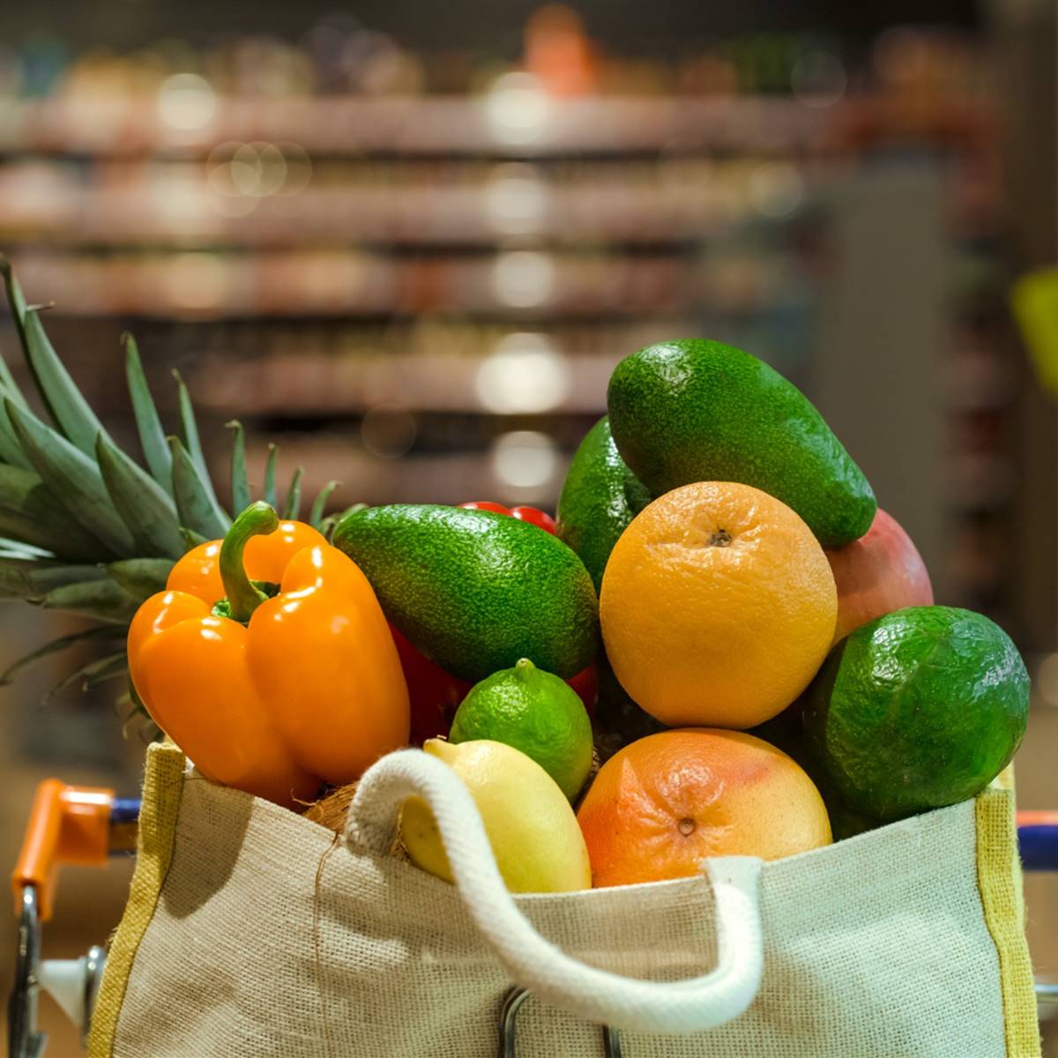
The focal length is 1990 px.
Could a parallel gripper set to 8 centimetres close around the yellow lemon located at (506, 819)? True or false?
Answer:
True.
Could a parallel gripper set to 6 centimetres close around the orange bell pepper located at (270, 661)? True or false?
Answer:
False.
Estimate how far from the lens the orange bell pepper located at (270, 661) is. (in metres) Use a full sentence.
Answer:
From where the picture was taken, the orange bell pepper located at (270, 661) is about 0.795 metres away.
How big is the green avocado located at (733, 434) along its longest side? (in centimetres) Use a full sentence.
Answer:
Taking its longest dimension, the green avocado located at (733, 434) measures about 12.4 centimetres.
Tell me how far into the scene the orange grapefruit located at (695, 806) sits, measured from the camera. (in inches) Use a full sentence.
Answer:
From where the picture was taken, the orange grapefruit located at (695, 806) is about 29.4 inches away.
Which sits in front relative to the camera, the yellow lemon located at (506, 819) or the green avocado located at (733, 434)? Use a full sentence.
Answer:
Weighing the yellow lemon located at (506, 819) against the green avocado located at (733, 434) for camera distance, the nearer is the yellow lemon.
